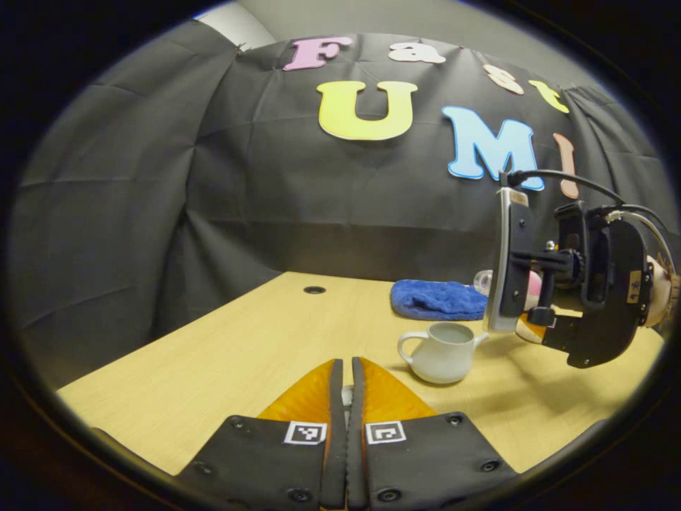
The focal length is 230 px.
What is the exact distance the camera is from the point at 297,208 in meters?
0.67

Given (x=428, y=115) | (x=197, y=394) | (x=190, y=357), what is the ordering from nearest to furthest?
(x=197, y=394) < (x=190, y=357) < (x=428, y=115)

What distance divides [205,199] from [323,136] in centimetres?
47.4

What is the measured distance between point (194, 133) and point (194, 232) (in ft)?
1.49

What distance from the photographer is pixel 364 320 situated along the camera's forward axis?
41.8cm

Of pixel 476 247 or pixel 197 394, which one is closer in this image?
pixel 197 394

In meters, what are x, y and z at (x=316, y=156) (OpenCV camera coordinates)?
(-0.076, -0.347, 0.638)

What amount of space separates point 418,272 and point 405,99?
2.224 ft

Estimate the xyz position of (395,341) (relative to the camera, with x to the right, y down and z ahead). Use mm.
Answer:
(90, 160, 340)

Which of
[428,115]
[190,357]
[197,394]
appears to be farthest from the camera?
[428,115]

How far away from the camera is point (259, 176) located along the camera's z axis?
66.0 centimetres

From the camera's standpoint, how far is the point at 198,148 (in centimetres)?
65.4

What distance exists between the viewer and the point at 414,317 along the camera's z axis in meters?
0.43

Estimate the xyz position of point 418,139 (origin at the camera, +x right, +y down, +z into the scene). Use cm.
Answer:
(24.5, -41.8, 60.0)

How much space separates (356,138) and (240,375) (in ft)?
2.36

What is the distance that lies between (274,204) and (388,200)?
34.8cm

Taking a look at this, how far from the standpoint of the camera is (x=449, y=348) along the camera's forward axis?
220 mm

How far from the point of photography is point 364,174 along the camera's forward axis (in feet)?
2.09

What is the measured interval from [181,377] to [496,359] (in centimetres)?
44.4

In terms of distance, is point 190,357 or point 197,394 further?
point 190,357

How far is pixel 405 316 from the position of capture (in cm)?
43.6

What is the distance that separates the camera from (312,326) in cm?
38.0

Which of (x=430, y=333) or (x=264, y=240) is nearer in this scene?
(x=430, y=333)
